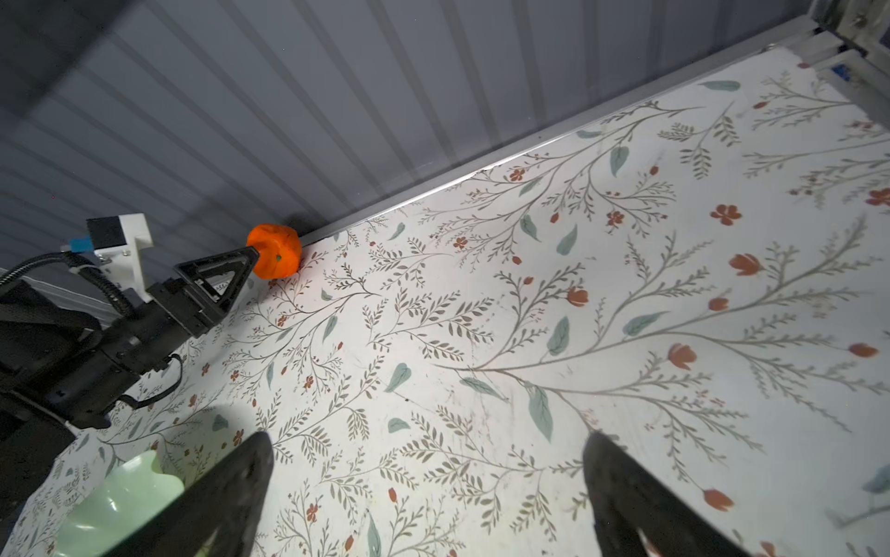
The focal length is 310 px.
[INFO] the mint-green fruit bowl seen at x=137, y=490 horizontal side vs hand: left
[INFO] Gripper-view vertical move to the mint-green fruit bowl seen at x=137, y=490: down
